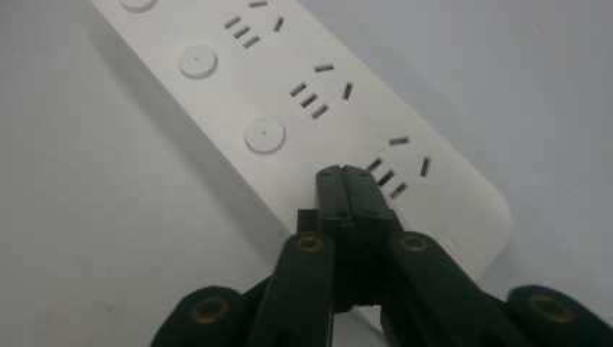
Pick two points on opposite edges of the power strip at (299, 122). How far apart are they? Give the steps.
Actual size ~ 6.7 cm
Edges: (245, 180), (359, 60)
Size in the image = sqrt((359 - 245)**2 + (180 - 60)**2) = 166 px
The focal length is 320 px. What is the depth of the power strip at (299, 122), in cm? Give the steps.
Distance from the camera = focal length * actual size / size in the image = 320 * 6.7 / 166 = 12.9 cm
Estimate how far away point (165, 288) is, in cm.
13.0
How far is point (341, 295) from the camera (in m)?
0.077
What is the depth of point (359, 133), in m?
0.119
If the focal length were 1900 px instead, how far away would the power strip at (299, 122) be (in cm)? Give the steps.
Distance from the camera = focal length * actual size / size in the image = 1900 * 6.7 / 166 = 76.7 cm
